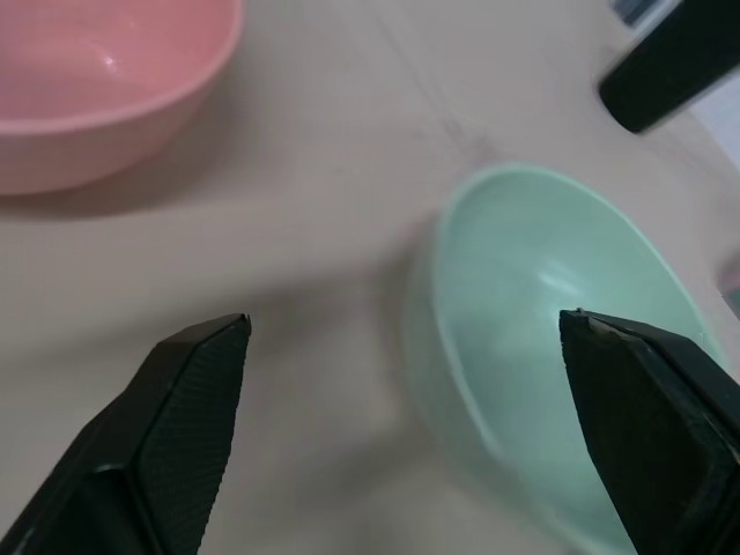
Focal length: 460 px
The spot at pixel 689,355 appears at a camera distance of 7.1 centimeters.
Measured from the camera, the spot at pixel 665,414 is 6.4 centimeters away.
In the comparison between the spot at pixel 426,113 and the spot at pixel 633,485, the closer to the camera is the spot at pixel 633,485.
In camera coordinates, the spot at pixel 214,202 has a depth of 17.0 centimeters.
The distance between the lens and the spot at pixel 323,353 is 16.3 centimeters.
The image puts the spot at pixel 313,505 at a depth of 13.4 centimeters.
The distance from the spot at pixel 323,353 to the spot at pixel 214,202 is 6.9 centimeters.
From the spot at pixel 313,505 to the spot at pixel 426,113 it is 21.3 centimeters.
